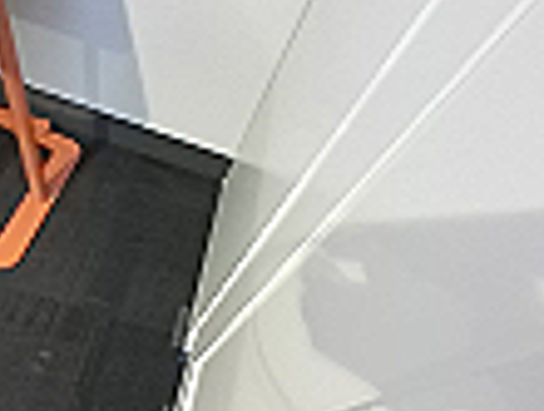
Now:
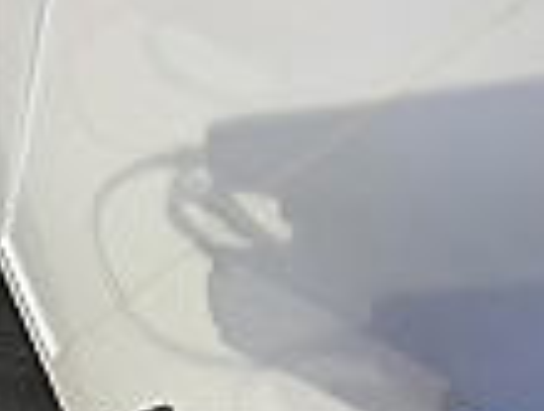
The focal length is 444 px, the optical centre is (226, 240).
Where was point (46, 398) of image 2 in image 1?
out of view
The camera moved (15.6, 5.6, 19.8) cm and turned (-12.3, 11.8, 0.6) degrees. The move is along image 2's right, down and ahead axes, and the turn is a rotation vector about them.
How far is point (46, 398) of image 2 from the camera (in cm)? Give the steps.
Match in image 1: out of view, so can't triangulate
Estimated depth ≈ 77.3 cm
